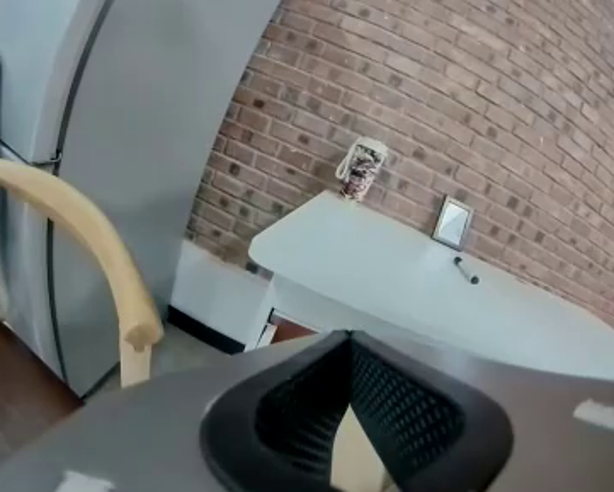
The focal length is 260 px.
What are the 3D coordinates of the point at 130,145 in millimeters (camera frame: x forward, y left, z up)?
(436, 349, 182)

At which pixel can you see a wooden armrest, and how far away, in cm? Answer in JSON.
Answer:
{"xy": [104, 232], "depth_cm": 22.9}

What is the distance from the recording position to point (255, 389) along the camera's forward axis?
0.072 metres

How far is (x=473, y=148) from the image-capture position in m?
0.668

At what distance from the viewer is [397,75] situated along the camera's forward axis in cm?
64.3

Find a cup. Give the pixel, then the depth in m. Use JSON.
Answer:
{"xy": [359, 169], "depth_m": 0.647}

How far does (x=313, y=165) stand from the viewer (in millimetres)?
775

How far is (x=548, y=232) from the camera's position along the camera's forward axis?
0.697 metres

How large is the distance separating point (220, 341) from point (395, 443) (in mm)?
1025

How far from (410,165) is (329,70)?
0.392m

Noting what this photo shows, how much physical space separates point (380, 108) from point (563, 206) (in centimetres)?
76.7

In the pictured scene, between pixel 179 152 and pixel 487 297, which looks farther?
pixel 179 152

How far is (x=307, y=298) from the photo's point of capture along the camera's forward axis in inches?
11.65

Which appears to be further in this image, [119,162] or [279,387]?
[119,162]

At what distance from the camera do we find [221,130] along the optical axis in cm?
78.8

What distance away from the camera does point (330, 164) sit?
76.4 cm

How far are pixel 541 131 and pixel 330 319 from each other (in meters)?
0.927

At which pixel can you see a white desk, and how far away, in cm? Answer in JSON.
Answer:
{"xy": [531, 324], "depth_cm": 33.9}

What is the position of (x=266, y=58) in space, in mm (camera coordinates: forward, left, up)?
(693, 146, 585)

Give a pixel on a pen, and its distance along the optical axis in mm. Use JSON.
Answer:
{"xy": [465, 271], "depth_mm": 474}
